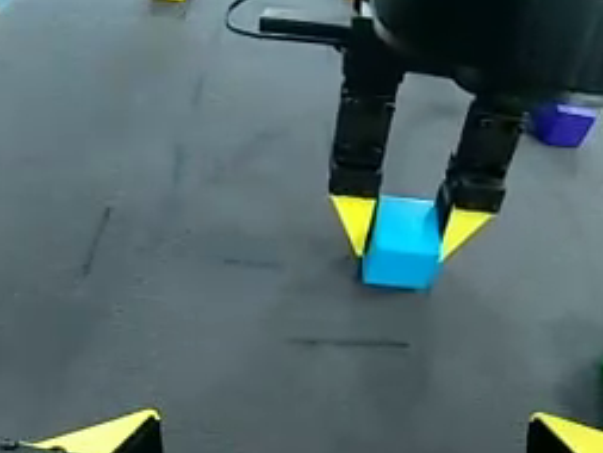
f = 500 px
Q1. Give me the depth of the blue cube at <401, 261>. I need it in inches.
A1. Depth: 8.8 inches.

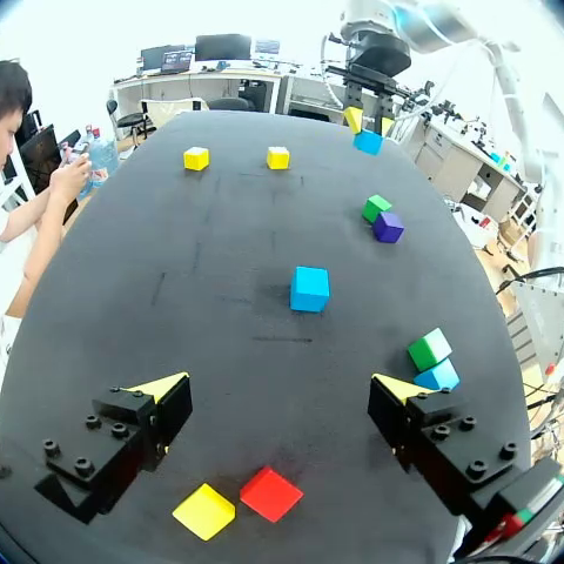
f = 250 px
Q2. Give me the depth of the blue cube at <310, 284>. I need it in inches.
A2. Depth: 8.8 inches.

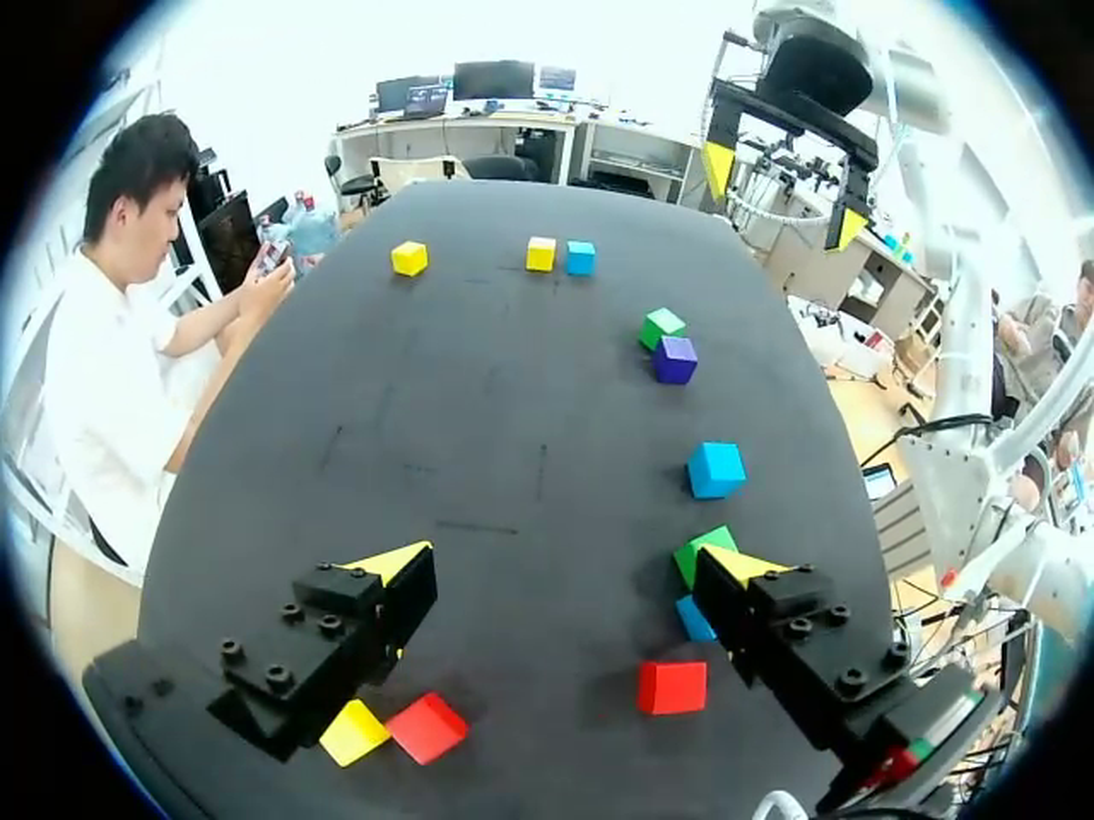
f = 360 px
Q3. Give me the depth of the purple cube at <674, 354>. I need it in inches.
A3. Depth: 11.6 inches.

